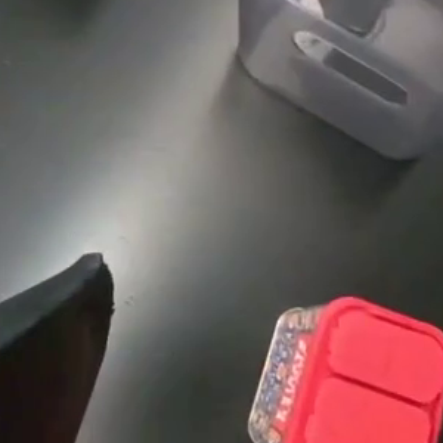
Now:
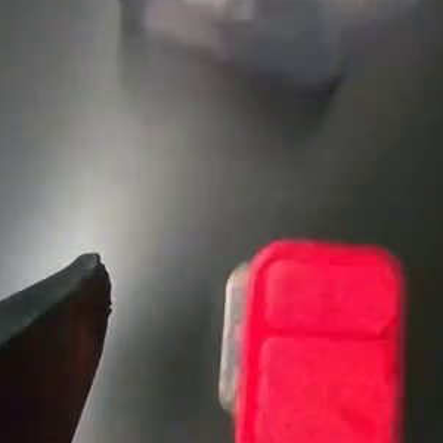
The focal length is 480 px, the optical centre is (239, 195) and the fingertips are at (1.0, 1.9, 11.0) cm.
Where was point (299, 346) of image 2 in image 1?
[354, 395]
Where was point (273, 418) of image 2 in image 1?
out of view
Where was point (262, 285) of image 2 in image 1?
[329, 331]
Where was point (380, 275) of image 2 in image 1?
[436, 349]
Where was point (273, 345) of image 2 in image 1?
[331, 388]
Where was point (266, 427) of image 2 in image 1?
out of view
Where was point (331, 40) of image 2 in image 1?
[421, 123]
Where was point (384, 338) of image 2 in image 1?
[431, 407]
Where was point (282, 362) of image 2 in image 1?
[336, 406]
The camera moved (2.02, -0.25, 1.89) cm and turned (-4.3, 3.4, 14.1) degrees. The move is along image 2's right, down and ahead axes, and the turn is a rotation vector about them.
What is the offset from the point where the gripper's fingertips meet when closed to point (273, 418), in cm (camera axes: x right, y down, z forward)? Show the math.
Match in image 1: out of view, so can't triangulate
Depth: about 14.5 cm
Right of the camera = (x - centre x) * depth / focal length = (273 - 239) * 14.5 / 480 = 1.0 cm
Down from the camera = (y - centre y) * depth / focal length = (418 - 195) * 14.5 / 480 = 6.7 cm
From the fingertips = (right, down, depth) - fingertips = (1.0, 6.7, 14.5) - (1.0, 1.9, 11.0) = (0.0, 4.8, 3.5) cm
Is that point where the fingertips would close? no
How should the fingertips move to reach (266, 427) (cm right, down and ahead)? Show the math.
Match in image 1: out of view, so can't triangulate
Depth: about 14.5 cm
Right of the camera = (x - centre x) * depth / focal length = (266 - 239) * 14.5 / 480 = 0.8 cm
Down from the camera = (y - centre y) * depth / focal length = (427 - 195) * 14.5 / 480 = 7.0 cm
From the fingertips = (right, down, depth) - fingertips = (0.8, 7.0, 14.5) - (1.0, 1.9, 11.0) = (-0.2, 5.1, 3.5) cm
Is that point where the fingertips would close? no
